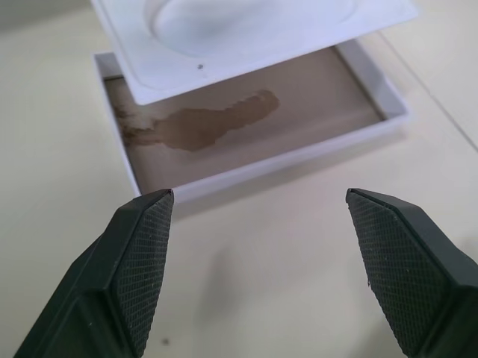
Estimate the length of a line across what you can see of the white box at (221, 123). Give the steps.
Physical size ≈ 20.0 cm
Edge pixels: (112, 129), (409, 113)
Size in pixels = sqrt((409 - 112)^2 + (129 - 113)^2) = 297 px
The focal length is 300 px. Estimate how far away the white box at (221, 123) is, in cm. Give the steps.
Distance from the camera = focal length * physical size / size in pixels = 300 * 20.0 / 297 = 20.2 cm
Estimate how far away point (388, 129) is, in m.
0.200
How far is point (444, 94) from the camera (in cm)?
21.9
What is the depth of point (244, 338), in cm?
14.3
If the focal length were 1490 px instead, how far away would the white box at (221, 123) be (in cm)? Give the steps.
Distance from the camera = focal length * physical size / size in pixels = 1490 * 20.0 / 297 = 100.3 cm
